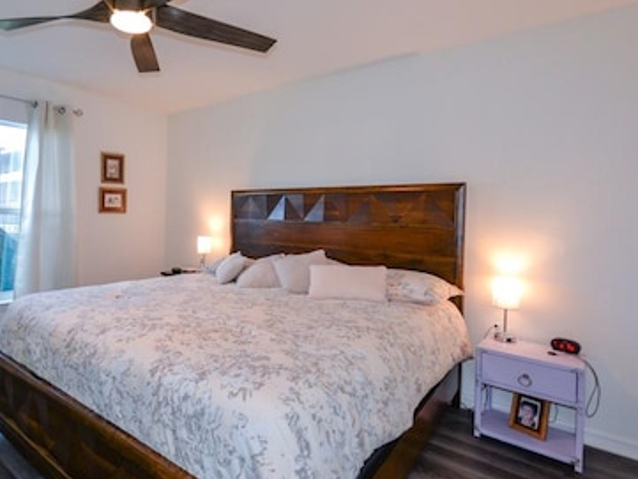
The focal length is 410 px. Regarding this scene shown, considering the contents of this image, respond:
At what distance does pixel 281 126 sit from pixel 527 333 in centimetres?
256

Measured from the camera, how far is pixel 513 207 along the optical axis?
299 centimetres

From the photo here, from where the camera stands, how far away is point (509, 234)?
9.83 ft

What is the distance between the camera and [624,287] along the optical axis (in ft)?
8.91

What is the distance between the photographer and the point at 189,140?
4.53 meters

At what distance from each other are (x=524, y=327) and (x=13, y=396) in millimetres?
3086

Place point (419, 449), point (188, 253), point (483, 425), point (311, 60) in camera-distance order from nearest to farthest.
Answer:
point (419, 449)
point (483, 425)
point (311, 60)
point (188, 253)

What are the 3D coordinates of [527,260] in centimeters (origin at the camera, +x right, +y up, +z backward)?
(127, -15, -295)

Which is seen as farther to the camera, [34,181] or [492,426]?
[34,181]

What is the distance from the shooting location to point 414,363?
2.03m

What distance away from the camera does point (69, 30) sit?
2.58 m

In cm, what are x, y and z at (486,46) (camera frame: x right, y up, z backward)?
(105, 128, -307)

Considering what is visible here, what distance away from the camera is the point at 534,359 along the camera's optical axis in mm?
2524

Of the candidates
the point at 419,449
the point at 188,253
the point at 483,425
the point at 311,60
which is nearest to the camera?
the point at 419,449

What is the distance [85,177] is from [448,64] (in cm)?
338

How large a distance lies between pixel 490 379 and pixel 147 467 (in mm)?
2039

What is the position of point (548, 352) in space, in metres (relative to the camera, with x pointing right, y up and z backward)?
(1.27, -0.66, -2.67)

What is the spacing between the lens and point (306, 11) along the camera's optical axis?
252cm

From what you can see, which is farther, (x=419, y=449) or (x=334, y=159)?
(x=334, y=159)

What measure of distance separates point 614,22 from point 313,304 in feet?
7.68

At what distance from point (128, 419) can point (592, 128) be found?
294cm

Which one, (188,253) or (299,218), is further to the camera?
(188,253)

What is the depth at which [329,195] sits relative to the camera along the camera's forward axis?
3.54 meters
